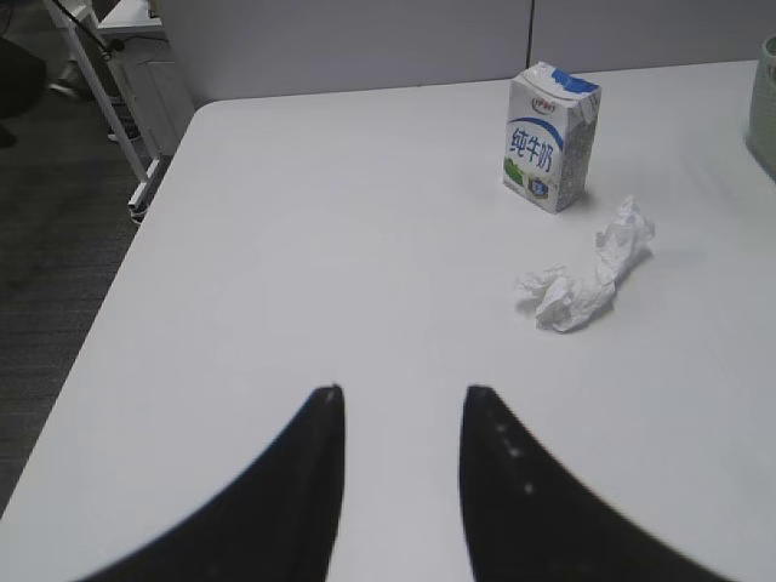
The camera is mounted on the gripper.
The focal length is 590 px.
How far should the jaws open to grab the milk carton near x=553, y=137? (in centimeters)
7.0 cm.
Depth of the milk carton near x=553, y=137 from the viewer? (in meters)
0.465 m.
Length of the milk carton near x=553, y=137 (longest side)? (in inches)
4.4 in.
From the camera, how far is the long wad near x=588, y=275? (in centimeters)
45.7 cm.
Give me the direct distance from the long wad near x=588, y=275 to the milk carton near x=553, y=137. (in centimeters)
11.1 cm.
